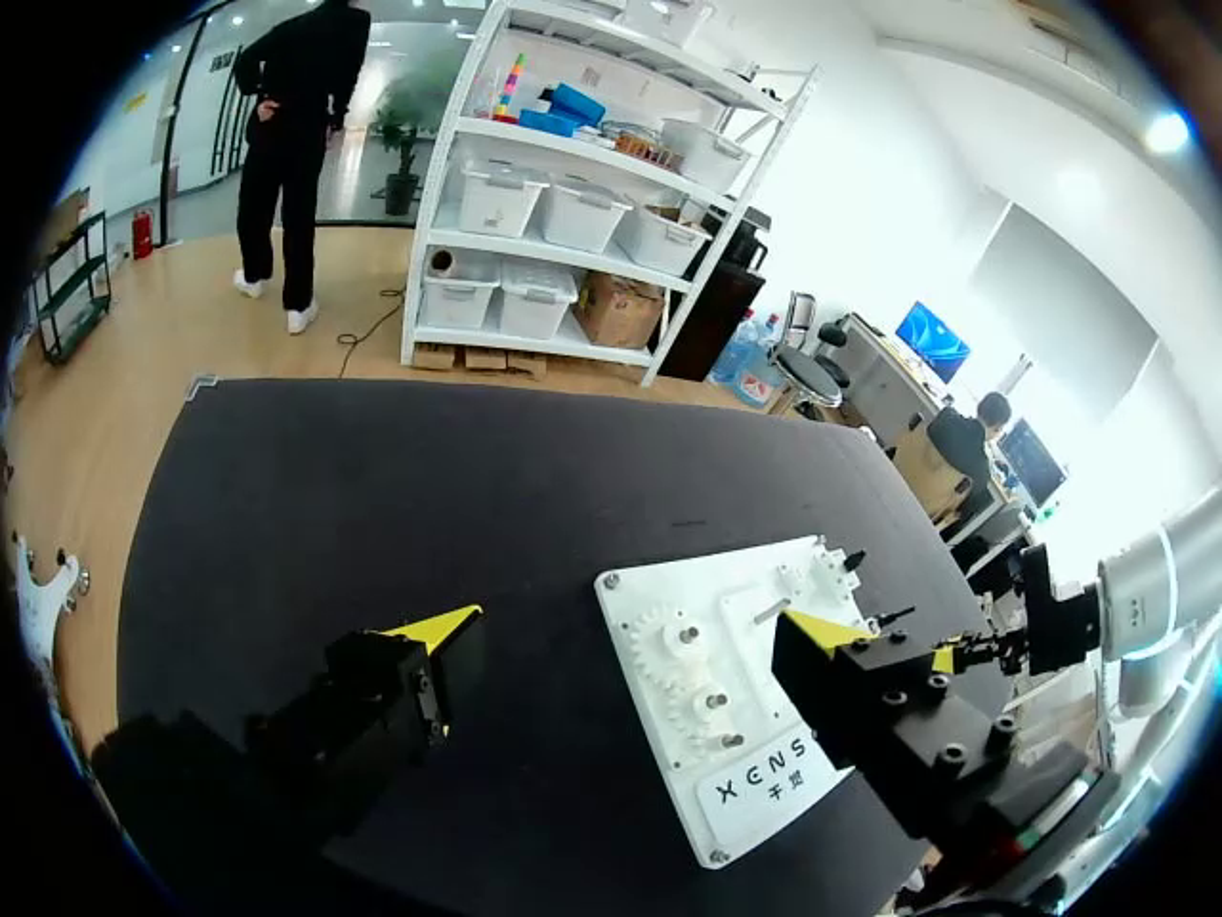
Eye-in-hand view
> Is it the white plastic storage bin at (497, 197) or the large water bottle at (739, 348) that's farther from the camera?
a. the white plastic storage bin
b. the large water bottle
b
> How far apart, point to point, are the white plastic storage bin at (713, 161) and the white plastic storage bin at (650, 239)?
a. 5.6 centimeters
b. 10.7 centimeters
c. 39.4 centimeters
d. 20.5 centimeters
c
